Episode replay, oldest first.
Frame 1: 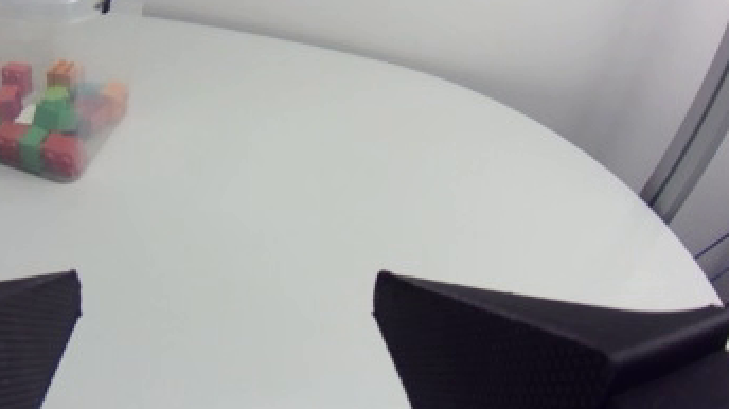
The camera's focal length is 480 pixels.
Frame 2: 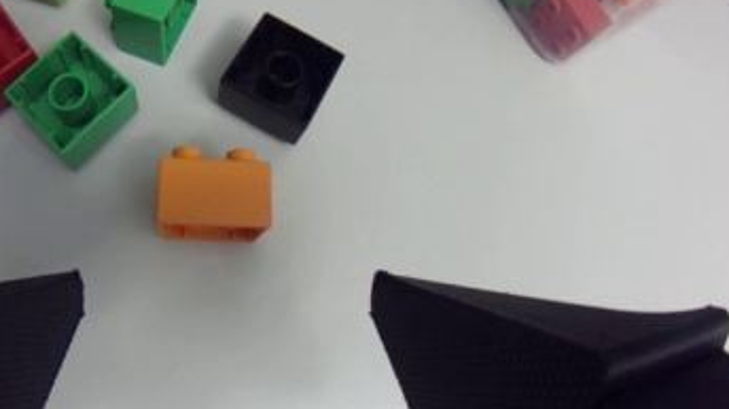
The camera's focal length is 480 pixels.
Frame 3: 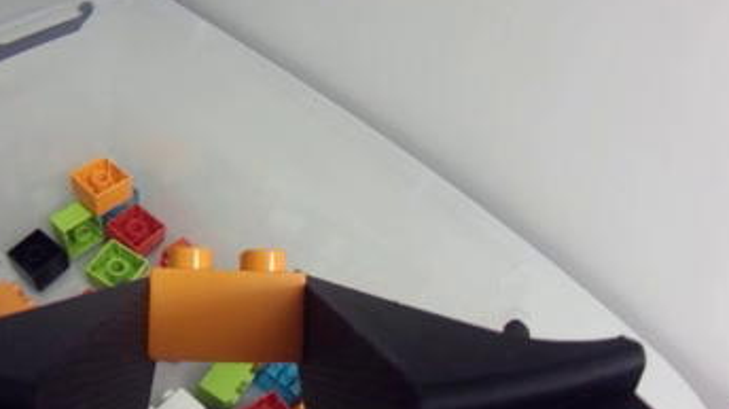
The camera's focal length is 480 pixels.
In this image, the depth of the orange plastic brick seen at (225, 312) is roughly 9.4 centimeters.
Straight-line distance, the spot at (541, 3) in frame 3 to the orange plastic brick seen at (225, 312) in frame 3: 39.2 centimeters.
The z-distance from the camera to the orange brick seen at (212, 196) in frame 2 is 12.5 centimeters.
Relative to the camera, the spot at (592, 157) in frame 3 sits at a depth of 43.0 centimeters.
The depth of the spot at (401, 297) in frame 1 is 9.8 centimeters.
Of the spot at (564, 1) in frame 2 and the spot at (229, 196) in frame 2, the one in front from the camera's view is the spot at (229, 196) in frame 2.
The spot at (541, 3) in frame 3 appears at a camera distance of 37.8 centimeters.
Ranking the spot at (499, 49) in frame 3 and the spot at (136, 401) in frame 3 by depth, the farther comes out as the spot at (499, 49) in frame 3.
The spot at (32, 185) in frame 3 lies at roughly 32.2 centimeters from the camera.
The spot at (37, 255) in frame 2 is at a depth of 13.0 centimeters.
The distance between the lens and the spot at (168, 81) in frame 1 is 52.4 centimeters.
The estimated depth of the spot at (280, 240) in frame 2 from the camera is 16.1 centimeters.
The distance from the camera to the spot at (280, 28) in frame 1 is 70.1 centimeters.
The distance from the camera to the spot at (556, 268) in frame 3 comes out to 48.5 centimeters.
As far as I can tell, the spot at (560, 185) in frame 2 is 21.3 centimeters from the camera.
